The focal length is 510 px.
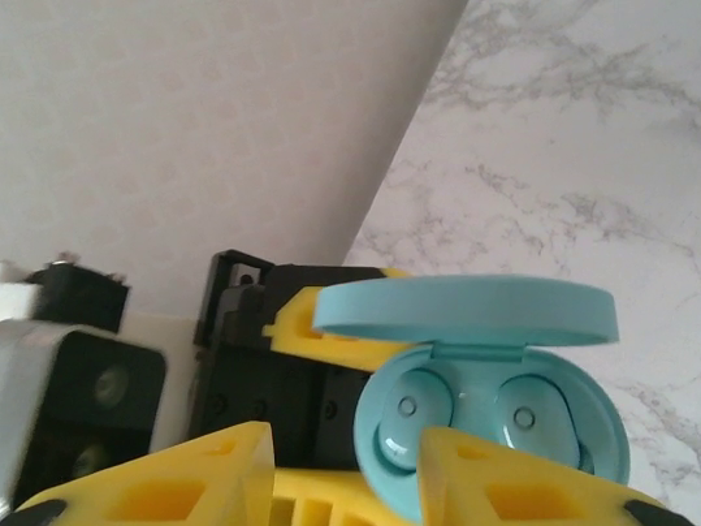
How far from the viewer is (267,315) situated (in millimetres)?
151

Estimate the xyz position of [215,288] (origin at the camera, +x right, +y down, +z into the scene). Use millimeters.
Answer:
(-46, 9, 176)

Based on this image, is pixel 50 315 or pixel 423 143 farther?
pixel 423 143

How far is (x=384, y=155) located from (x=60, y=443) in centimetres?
72.8

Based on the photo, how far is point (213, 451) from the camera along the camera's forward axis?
0.260ft

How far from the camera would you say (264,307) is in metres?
0.153

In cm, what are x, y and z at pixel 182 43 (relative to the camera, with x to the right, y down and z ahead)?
(-19.6, -25.7, 58.9)

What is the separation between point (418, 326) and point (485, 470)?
0.025 m

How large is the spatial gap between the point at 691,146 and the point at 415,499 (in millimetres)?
436

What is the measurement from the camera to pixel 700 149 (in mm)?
417

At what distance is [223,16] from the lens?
60.4 centimetres

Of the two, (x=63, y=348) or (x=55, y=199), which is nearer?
(x=63, y=348)

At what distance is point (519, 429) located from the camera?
104mm

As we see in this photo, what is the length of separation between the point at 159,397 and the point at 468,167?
53.2 centimetres

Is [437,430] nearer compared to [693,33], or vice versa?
[437,430]

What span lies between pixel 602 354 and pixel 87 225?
0.558 m

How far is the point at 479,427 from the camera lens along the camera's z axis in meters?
0.111

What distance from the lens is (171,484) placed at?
7.1cm

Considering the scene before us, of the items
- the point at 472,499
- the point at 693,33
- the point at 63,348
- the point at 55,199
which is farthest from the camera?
the point at 55,199

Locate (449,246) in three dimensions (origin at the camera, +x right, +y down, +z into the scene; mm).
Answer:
(114, -19, 595)

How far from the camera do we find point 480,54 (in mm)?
657

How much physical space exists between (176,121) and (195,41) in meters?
0.097

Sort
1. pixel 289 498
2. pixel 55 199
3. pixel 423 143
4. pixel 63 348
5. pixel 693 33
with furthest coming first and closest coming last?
pixel 423 143, pixel 55 199, pixel 693 33, pixel 289 498, pixel 63 348
